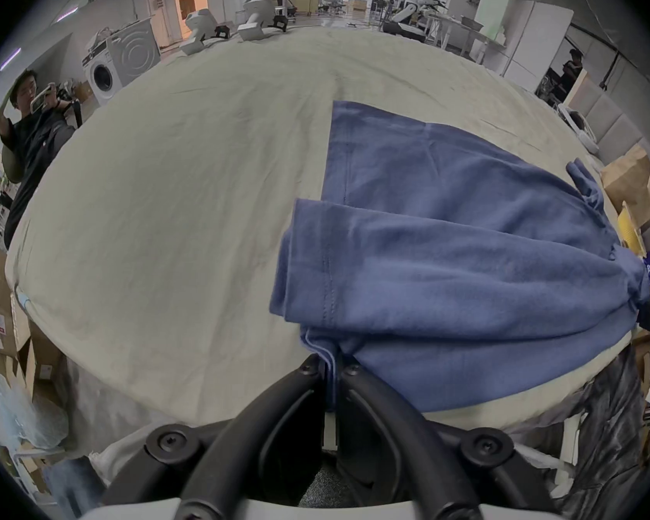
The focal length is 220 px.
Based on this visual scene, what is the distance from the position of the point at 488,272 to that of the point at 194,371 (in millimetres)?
191

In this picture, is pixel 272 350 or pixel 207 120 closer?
pixel 272 350

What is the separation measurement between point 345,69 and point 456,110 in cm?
18.2

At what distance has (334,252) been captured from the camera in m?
0.12

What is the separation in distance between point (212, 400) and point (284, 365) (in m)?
0.05

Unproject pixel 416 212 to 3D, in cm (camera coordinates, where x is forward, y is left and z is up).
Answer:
(14.4, -6.4, 3.4)

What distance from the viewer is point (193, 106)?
0.699ft

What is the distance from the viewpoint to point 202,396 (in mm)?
94

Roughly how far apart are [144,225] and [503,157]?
36.8cm

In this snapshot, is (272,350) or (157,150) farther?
(157,150)

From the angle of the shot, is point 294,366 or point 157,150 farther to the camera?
point 157,150

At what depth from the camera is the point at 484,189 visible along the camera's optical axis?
0.521ft

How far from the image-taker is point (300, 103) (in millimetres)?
205

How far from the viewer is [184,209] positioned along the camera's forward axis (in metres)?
0.14

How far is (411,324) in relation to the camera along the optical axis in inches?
4.01

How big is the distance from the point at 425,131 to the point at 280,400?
24.9 centimetres

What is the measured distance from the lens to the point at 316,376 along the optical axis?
0.274 feet

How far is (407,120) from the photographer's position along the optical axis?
7.67 inches

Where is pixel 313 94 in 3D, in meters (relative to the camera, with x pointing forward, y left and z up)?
(0.216, 0.015, 0.199)

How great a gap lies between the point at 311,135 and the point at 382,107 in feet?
0.34

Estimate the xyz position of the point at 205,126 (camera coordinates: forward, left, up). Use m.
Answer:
(0.188, 0.130, 0.144)
